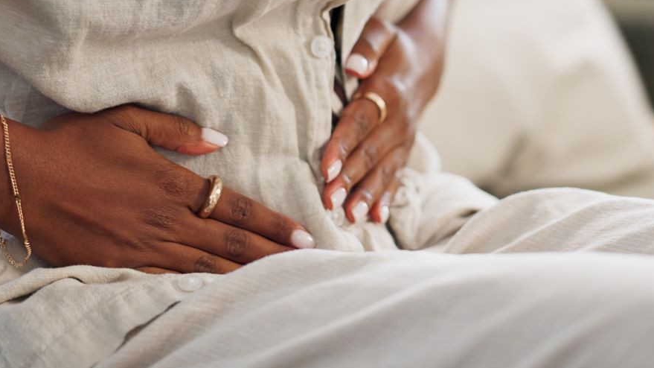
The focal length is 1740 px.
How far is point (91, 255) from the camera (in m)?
0.89
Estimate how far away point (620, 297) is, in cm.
74.4
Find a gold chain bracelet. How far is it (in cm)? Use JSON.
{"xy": [16, 203], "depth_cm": 87.9}
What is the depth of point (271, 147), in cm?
93.2
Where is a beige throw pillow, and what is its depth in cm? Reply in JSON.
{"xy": [533, 46], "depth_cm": 146.0}
